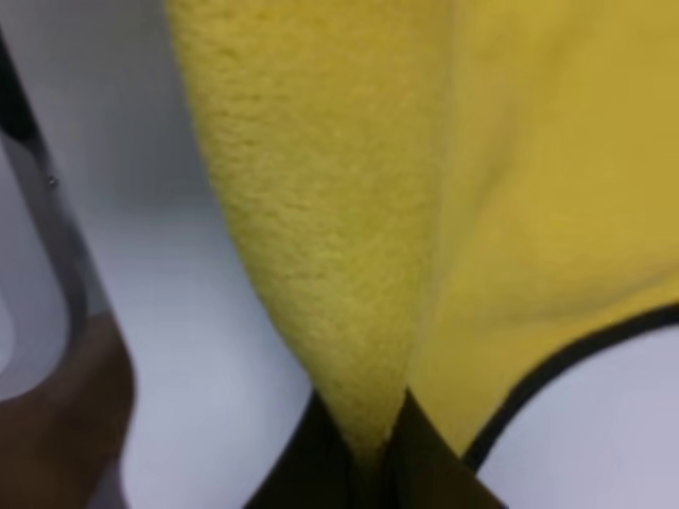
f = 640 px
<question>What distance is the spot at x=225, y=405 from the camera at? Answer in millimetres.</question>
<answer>253 millimetres.</answer>
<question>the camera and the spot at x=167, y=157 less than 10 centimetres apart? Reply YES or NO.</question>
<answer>NO.</answer>
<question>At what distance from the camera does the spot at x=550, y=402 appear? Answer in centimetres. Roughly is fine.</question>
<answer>26 centimetres.</answer>
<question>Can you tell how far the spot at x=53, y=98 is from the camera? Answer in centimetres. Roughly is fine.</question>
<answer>23 centimetres.</answer>
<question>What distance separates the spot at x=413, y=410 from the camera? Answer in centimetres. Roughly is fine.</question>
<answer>11 centimetres.</answer>
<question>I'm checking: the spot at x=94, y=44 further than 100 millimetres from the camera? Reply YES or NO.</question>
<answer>YES.</answer>
